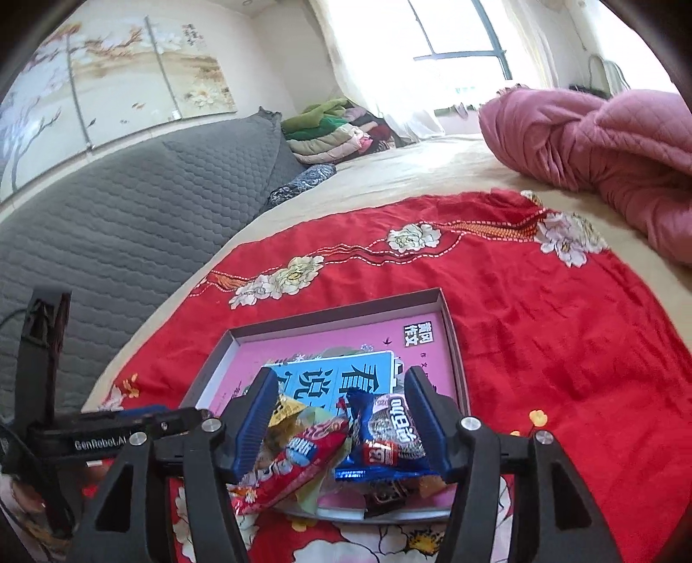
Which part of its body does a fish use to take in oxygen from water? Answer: Its gills
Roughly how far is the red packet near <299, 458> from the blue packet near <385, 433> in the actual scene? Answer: 54 millimetres
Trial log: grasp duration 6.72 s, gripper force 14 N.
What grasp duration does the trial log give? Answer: The trial log gives a grasp duration of 6.72 s.
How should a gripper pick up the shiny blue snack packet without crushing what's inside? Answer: Gently, by its sealed edge
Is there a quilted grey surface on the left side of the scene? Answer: Yes, a quilted grey surface is on the left.
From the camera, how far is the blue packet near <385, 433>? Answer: 138 millimetres
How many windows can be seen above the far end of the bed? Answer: One window
